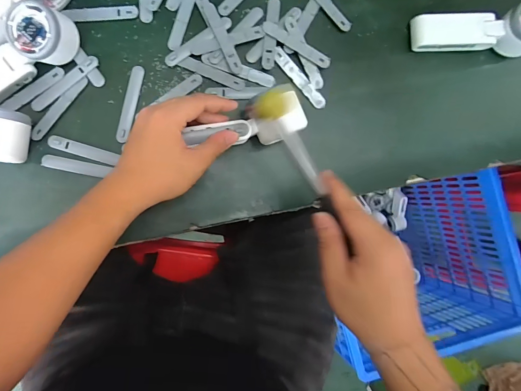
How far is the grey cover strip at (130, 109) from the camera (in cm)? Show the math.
Edges: (139, 65), (121, 143)
Actual size: about 9.8 cm
Size in the image = sqrt((139 - 121)^2 + (143 - 65)^2) = 80 px
Focal length: about 330 px
Depth = focal length * actual size / size in the image = 330 * 9.8 / 80 = 40.4 cm
